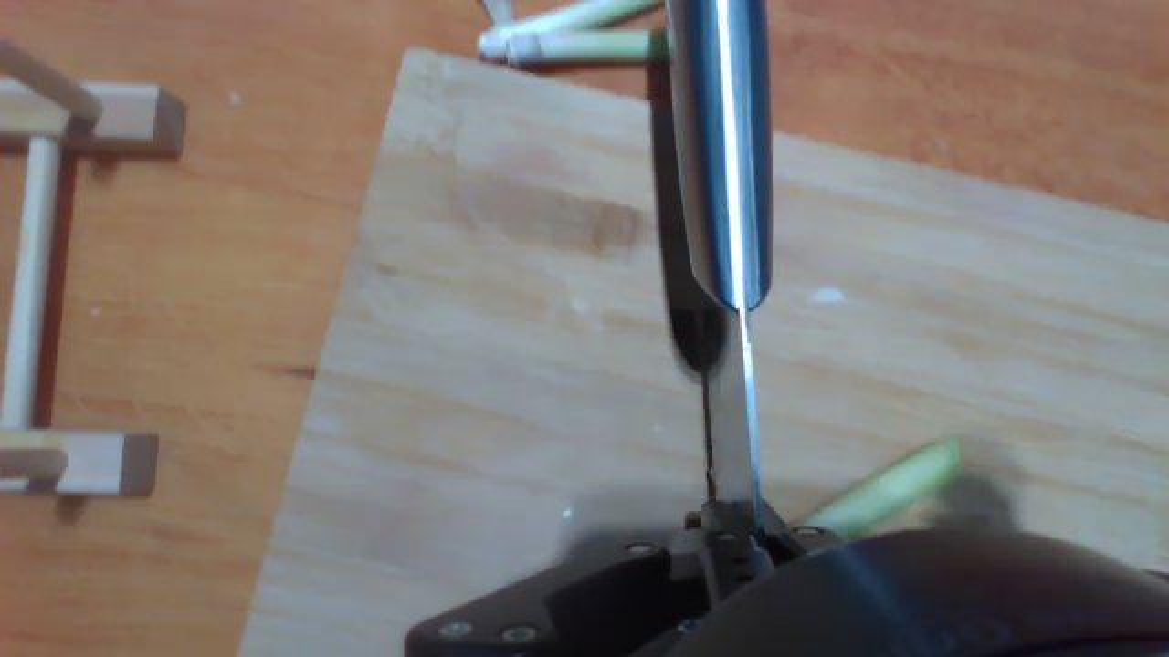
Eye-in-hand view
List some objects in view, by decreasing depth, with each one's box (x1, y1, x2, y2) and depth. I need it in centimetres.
- wooden rack: [0, 40, 184, 496]; 26.9 cm
- wooden cutting board: [241, 51, 1169, 657]; 26.5 cm
- green vegetable stalk: [802, 440, 961, 540]; 25.4 cm

